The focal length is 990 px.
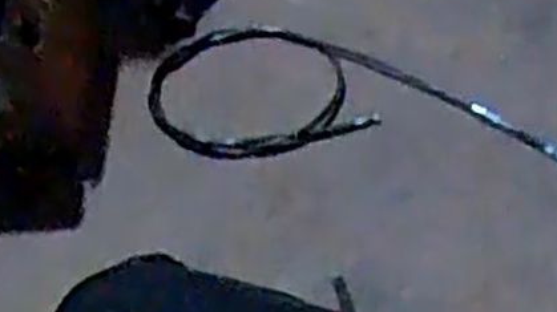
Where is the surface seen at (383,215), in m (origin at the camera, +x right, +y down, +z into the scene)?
(0.123, 0.070, 1.153)

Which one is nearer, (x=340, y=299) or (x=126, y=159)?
(x=340, y=299)

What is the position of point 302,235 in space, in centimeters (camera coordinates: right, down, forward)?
(2.8, 9.2, 115.6)

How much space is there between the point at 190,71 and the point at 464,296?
0.47 meters

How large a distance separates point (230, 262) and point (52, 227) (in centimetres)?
22.0

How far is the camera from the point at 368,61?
1321 millimetres

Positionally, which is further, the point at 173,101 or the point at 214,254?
the point at 173,101

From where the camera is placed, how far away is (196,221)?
46.53 inches

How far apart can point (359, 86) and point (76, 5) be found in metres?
0.38

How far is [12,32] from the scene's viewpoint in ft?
3.91

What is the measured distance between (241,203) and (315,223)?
0.312ft

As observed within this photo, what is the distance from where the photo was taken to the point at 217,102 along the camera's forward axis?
131.4cm

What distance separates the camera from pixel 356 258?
1133 millimetres

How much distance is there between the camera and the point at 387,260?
1.13m

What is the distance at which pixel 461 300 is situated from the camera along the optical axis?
110.0 centimetres

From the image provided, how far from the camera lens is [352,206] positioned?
116.3 centimetres

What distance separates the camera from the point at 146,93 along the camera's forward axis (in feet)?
4.24

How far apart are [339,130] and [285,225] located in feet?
0.46

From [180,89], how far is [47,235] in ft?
0.84

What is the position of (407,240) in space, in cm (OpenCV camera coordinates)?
(14.8, 9.8, 113.3)
